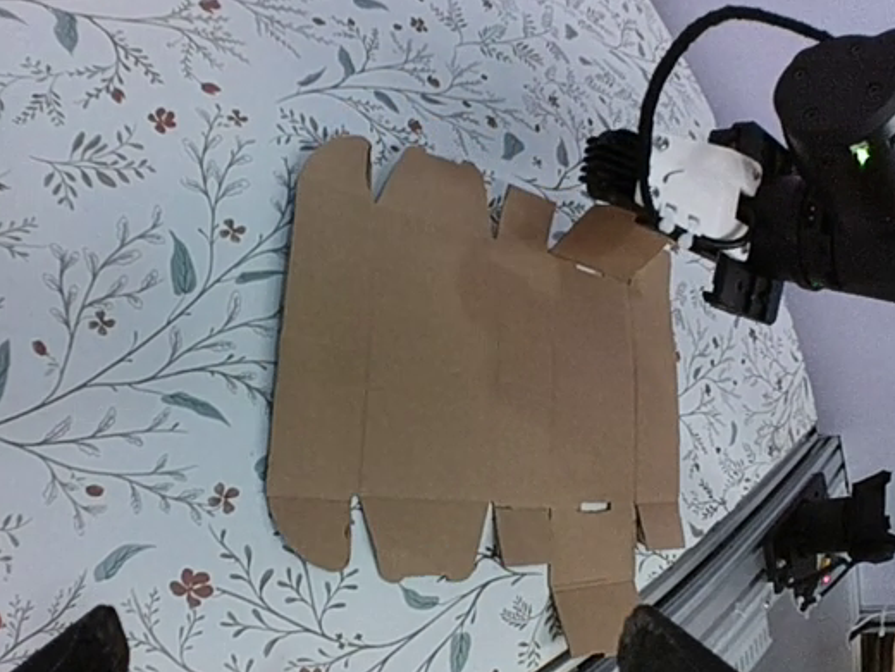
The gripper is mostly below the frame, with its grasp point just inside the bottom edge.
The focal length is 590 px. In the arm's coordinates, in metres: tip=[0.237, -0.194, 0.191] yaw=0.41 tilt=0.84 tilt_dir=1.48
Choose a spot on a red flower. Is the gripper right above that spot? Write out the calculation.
Red flower: at (195, 586)
Spot straight below the gripper: (181, 558)
Offset right in the image: about 0.007 m
Offset up in the image: about -0.014 m
Image right, in the arm's axes = (cos(yaw), sin(yaw)) = (cos(0.41), sin(0.41)) = (0.917, 0.399)
Image up, in the arm's axes = (-sin(yaw), cos(yaw)) = (-0.399, 0.917)
Move = offset right * image right + offset up * image up = 0.007 * (0.917, 0.399) + (-0.014) * (-0.399, 0.917) = (0.012, -0.010) m
Target = tip + move = (0.237, -0.194) + (0.012, -0.010) = (0.249, -0.204) m
Length of the move = sqrt(0.012^2 + (-0.010)^2) = 0.016 m
Lined up (within 0.02 m)? 0.016 < 0.02, so yes
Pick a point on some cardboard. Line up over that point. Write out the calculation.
Cardboard: at (467, 371)
Spot straight below the gripper: (181, 558)
Offset right in the image: about 0.165 m
Offset up in the image: about 0.109 m
Image right, in the arm's axes = (cos(yaw), sin(yaw)) = (cos(0.41), sin(0.41)) = (0.917, 0.399)
Image up, in the arm's axes = (-sin(yaw), cos(yaw)) = (-0.399, 0.917)
Move = offset right * image right + offset up * image up = 0.165 * (0.917, 0.399) + 0.109 * (-0.399, 0.917) = (0.108, 0.166) m
Target = tip + move = (0.237, -0.194) + (0.108, 0.166) = (0.345, -0.028) m
Length of the move = sqrt(0.108^2 + 0.166^2) = 0.198 m
Lined up before the move (within 0.02 m)? 0.198 >= 0.02, so no
